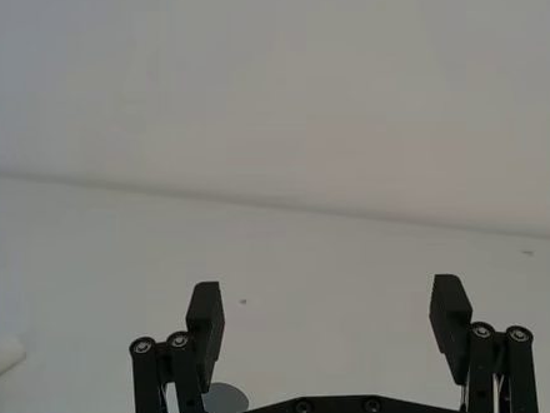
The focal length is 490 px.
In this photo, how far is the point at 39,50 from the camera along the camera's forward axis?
0.513 m

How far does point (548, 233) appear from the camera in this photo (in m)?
0.462

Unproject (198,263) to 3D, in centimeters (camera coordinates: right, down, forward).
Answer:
(-6.6, 4.9, 42.7)

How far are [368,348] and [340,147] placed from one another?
0.681ft

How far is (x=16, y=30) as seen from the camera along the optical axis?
1.668 ft

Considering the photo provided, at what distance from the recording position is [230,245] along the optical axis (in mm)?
449

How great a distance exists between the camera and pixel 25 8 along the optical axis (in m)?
0.494

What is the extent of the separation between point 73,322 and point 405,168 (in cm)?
31.5

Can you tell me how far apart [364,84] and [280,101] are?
0.081m

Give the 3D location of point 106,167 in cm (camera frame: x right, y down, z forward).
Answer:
(-18.6, -4.3, 56.1)

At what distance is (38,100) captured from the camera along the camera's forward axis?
0.542 m

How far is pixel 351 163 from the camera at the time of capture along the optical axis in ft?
1.569

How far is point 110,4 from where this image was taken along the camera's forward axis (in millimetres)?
469

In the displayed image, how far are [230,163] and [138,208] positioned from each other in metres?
0.105

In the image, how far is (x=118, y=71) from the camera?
19.72 inches

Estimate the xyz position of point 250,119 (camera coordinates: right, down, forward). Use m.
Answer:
(-0.023, -0.084, 0.485)

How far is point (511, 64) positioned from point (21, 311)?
43.6cm

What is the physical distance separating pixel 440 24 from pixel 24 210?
1.415ft
